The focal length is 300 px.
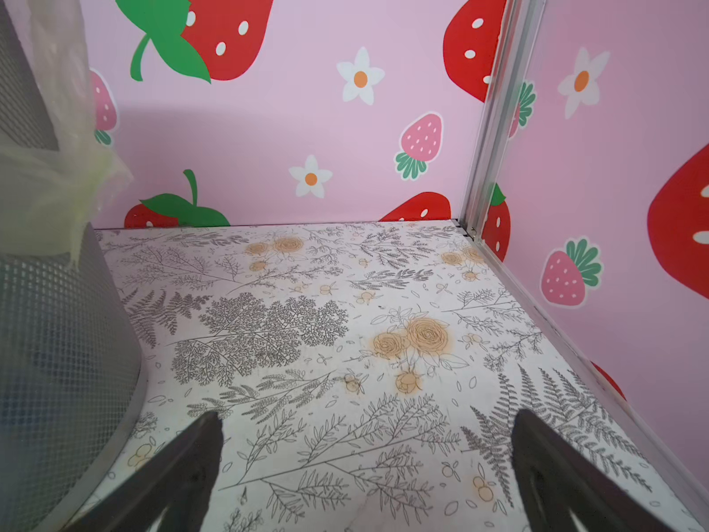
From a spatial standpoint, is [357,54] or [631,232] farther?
[357,54]

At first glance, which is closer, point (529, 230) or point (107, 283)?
point (107, 283)

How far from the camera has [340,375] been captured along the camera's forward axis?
25.3 centimetres

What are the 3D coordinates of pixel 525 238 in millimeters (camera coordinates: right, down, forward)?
(243, -36, 410)

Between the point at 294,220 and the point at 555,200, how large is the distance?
37.5 cm

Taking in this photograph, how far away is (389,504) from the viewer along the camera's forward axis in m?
0.182

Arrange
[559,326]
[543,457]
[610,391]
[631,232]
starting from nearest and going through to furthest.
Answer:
[543,457], [631,232], [610,391], [559,326]

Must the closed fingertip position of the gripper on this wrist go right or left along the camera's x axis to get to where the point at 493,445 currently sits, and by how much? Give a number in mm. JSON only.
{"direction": "right", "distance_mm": 95}

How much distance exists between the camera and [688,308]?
0.226 meters

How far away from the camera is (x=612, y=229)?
0.931 ft

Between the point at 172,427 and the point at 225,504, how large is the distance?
0.068 m

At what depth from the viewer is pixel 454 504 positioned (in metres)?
0.183

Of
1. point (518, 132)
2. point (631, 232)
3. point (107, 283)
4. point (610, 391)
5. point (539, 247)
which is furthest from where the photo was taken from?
point (518, 132)

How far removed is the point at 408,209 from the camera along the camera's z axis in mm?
516

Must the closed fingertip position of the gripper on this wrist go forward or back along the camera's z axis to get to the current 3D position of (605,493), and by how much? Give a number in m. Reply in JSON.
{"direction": "back", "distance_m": 0.034}

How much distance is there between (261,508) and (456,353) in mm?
185

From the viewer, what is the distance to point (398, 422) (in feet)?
0.729

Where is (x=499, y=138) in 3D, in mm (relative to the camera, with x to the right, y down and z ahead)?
(219, -180, 438)

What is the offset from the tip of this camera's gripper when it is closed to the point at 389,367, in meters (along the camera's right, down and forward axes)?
(0.026, 0.033, 0.164)

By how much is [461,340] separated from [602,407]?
0.116 meters

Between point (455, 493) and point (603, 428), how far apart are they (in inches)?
5.14

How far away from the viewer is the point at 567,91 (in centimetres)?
32.6

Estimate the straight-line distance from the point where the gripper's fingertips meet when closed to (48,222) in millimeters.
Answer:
147

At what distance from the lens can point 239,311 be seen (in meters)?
0.311

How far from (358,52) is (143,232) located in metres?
0.375

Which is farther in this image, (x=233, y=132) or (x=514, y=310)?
(x=233, y=132)

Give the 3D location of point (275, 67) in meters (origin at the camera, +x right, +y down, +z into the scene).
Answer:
(-0.101, -0.241, 0.387)
